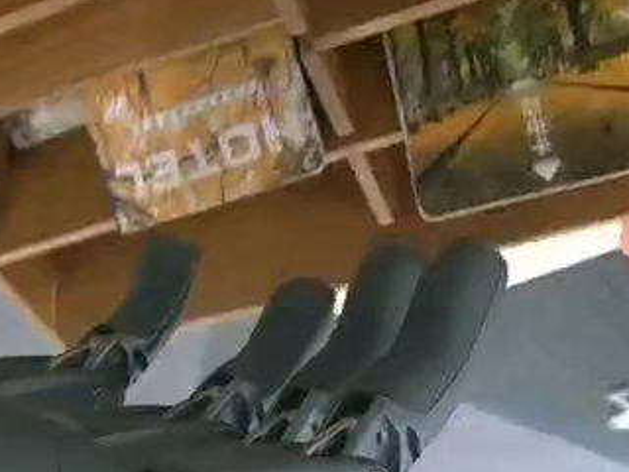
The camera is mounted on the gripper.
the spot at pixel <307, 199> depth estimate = 21.1cm
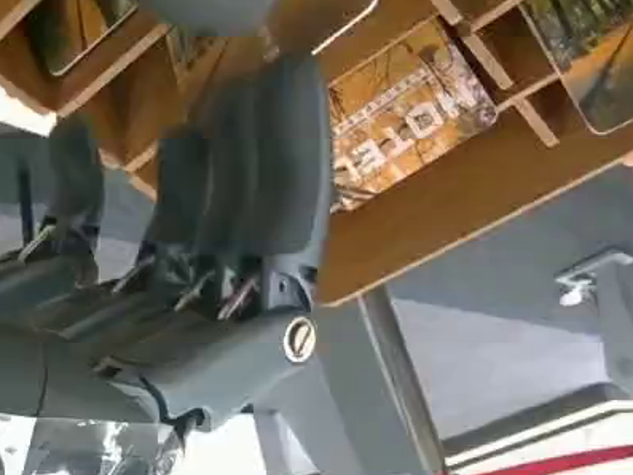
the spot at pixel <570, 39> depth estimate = 18.2cm
